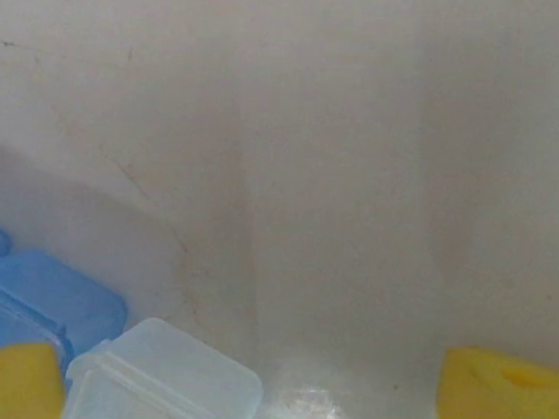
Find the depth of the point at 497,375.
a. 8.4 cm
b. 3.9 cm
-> a. 8.4 cm
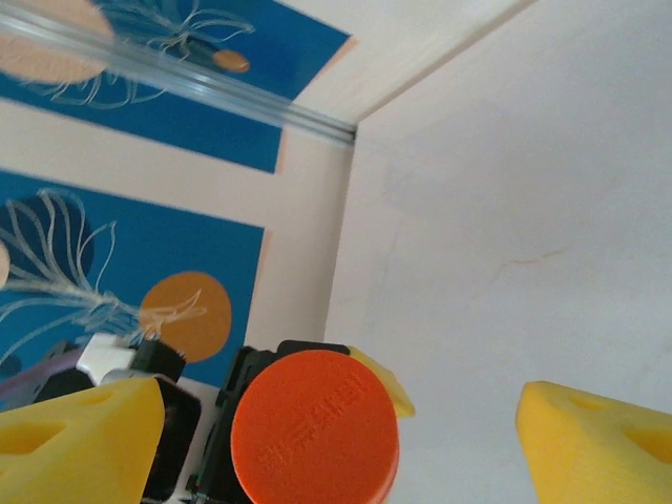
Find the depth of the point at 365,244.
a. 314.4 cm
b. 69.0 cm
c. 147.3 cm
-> b. 69.0 cm
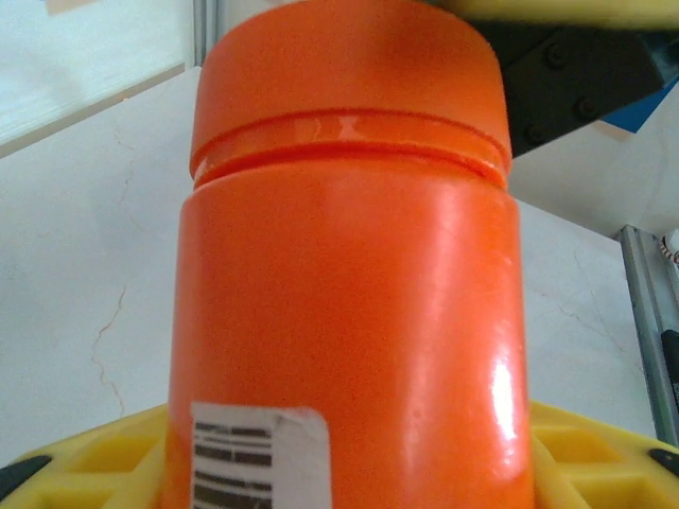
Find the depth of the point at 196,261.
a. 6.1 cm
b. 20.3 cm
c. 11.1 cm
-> a. 6.1 cm
